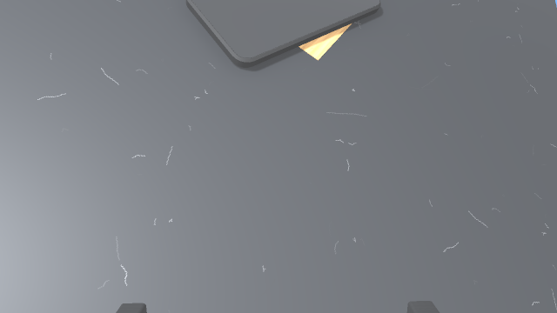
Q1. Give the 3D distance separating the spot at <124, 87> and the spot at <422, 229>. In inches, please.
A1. About 7.4 inches

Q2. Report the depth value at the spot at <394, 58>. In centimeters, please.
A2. About 26.2 centimeters

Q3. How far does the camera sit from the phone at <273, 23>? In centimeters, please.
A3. About 23.4 centimeters

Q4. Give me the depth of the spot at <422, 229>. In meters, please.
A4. About 0.200 meters

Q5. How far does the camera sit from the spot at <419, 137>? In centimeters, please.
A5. About 23.2 centimeters

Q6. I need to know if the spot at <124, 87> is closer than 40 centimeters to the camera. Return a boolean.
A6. True

